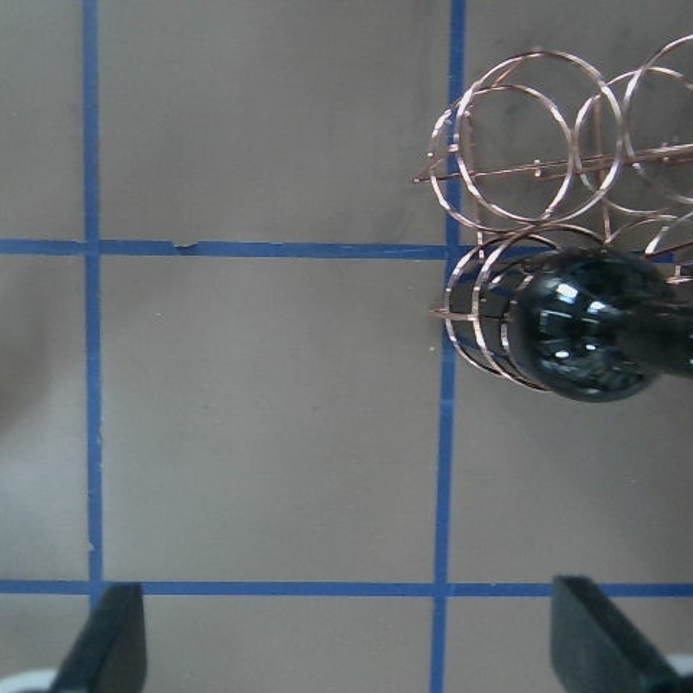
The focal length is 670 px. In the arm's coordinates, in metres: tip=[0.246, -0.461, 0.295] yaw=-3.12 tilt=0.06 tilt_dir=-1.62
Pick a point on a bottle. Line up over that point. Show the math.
Bottle: at (596, 324)
Spot straight below the gripper: (311, 415)
Gap right in the image ≈ 0.117 m
Gap up in the image ≈ 0.062 m
Image right, in the arm's axes = (cos(yaw), sin(yaw)) = (cos(-3.12), sin(-3.12)) = (-1.000, -0.022)
Image up, in the arm's axes = (-sin(yaw), cos(yaw)) = (0.022, -1.000)
Move = gap right × image right + gap up × image up = 0.117 × (-1.000, -0.022) + 0.062 × (0.022, -1.000) = (-0.116, -0.065) m
Target = tip + move = (0.246, -0.461) + (-0.116, -0.065) = (0.130, -0.526) m
Length of the move = √((-0.116)² + (-0.065)²) = 0.133 m
Lined up to begin with (within 0.02 m)? 0.133 ≥ 0.02, so no
